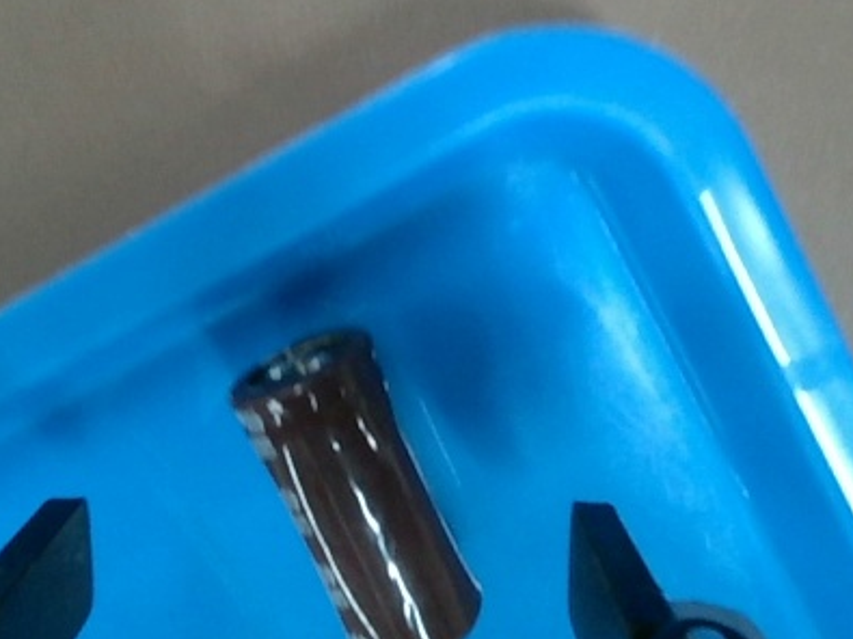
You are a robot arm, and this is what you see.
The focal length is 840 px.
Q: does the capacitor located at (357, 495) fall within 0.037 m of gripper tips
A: yes
